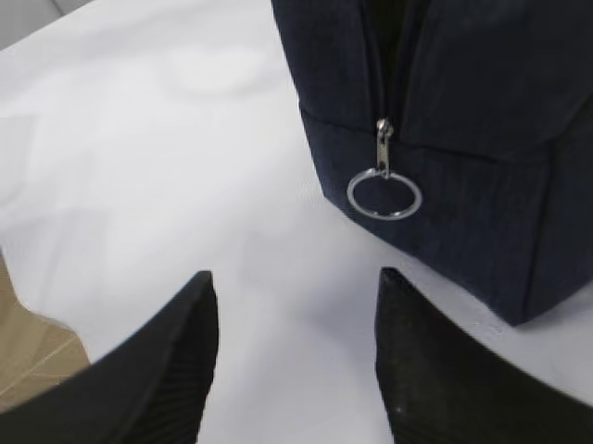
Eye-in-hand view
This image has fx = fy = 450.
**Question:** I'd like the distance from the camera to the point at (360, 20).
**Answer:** 13.4 centimeters from the camera.

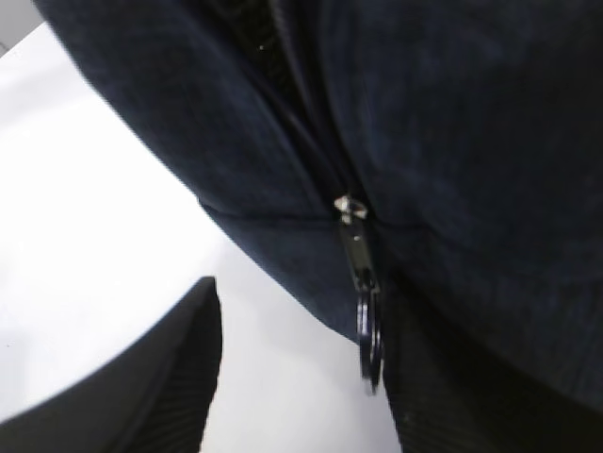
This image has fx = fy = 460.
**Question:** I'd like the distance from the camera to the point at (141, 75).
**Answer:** 7.8 centimeters from the camera.

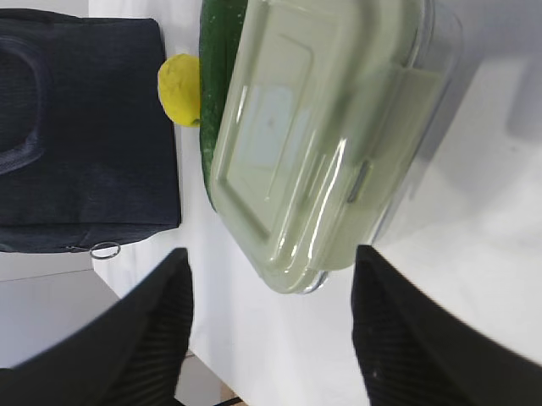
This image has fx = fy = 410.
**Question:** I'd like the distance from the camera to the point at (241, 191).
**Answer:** 20.6 centimeters from the camera.

